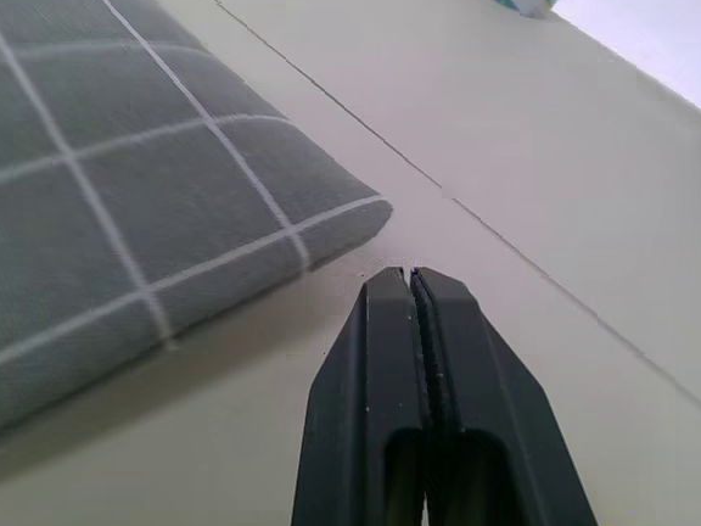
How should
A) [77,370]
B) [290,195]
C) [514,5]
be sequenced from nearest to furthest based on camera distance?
[77,370] < [290,195] < [514,5]

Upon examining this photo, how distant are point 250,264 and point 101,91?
75 millimetres

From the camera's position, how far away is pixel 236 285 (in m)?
0.121

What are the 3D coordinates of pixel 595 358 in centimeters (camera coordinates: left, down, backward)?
(-9.8, 3.8, -18.8)

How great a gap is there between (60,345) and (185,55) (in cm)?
11.5

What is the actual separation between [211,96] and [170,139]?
0.089ft

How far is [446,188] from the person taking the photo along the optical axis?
235mm

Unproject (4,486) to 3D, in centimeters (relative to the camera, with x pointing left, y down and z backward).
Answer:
(6.7, 4.3, -9.4)

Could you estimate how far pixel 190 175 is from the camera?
0.442 ft

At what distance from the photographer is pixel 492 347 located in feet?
0.225

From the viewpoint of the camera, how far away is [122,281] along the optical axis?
0.364 ft

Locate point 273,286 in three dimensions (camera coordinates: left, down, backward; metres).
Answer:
(0.021, 0.006, -0.130)

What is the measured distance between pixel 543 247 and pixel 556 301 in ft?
0.112

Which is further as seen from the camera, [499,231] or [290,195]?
[499,231]

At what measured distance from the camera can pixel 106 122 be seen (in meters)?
0.137

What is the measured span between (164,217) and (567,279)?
0.176 metres

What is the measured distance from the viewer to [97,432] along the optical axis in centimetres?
10.4

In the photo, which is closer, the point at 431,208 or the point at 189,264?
the point at 189,264

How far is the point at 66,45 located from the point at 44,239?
0.078 metres

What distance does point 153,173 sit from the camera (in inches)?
5.18

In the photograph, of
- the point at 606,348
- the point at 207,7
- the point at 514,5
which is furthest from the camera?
the point at 514,5

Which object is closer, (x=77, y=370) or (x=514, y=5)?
(x=77, y=370)

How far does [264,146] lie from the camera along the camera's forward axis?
15.1cm
